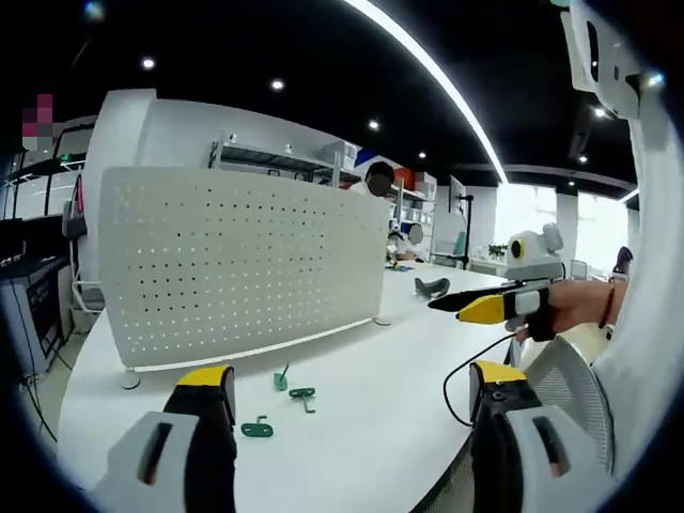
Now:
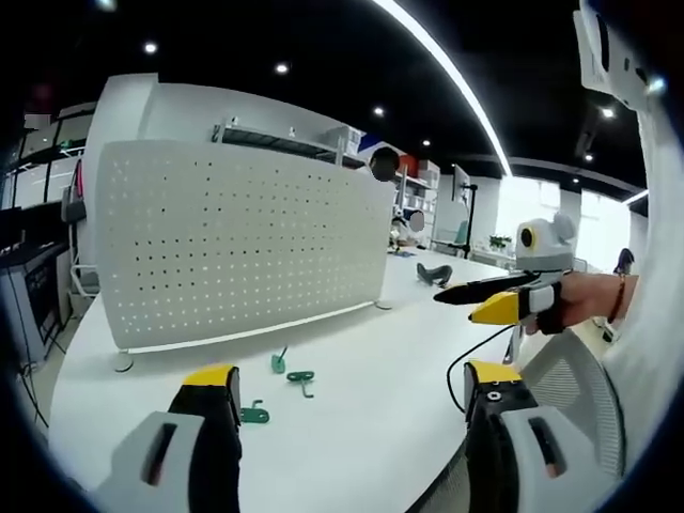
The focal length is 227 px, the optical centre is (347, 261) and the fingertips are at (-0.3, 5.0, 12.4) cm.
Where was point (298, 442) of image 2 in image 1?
[301, 455]
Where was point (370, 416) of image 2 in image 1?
[369, 429]
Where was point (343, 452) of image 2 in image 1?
[344, 463]
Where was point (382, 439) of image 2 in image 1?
[381, 450]
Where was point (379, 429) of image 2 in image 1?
[379, 440]
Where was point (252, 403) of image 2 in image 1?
[256, 419]
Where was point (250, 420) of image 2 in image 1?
[255, 435]
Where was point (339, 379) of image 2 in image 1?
[339, 395]
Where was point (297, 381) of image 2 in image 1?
[299, 397]
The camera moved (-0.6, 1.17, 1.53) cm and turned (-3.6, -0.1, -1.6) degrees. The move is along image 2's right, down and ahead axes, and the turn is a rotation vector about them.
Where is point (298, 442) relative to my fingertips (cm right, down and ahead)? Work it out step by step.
Same point in image 1: (301, 455)
Lens distortion: too large to triangulate
Depth by eye: about 20.5 cm
Right of the camera: about -6.0 cm
Down from the camera: about 22.0 cm
Offset = (right, down, depth) - fingertips = (-6.0, 22.0, 20.5) - (-0.3, 5.0, 12.4) = (-5.7, 17.0, 8.1) cm
Would closing now pinch that exact spot? no
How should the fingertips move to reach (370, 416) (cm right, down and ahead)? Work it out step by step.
Same point in image 1: (369, 429)
Lens distortion: too large to triangulate
Depth by eye: about 26.4 cm
Right of the camera: about 3.2 cm
Down from the camera: about 21.7 cm
Offset = (right, down, depth) - fingertips = (3.2, 21.7, 26.4) - (-0.3, 5.0, 12.4) = (3.5, 16.7, 14.0) cm
Would closing now pinch that exact spot? no
